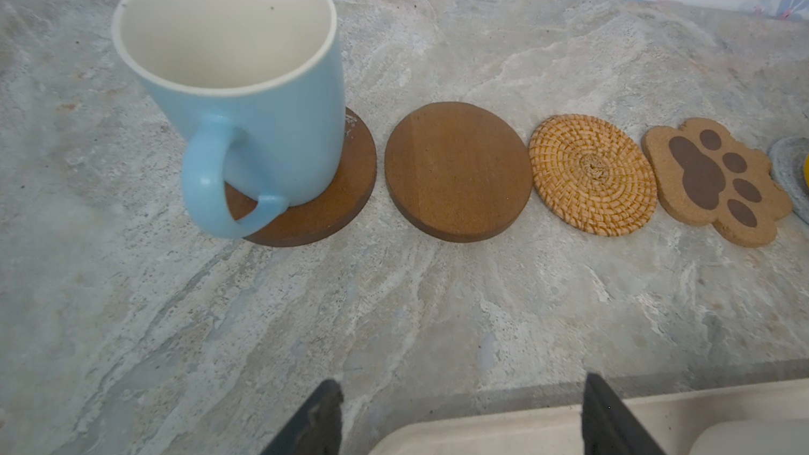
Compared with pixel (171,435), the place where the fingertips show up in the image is higher.
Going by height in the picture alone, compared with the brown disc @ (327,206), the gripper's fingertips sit lower.
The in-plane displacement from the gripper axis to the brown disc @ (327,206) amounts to 7.9 cm left and 2.3 cm down.
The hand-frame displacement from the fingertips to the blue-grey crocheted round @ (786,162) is 30.3 cm right, 3.7 cm down and 23.8 cm forward.
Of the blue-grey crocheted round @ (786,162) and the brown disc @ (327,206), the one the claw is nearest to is the brown disc.
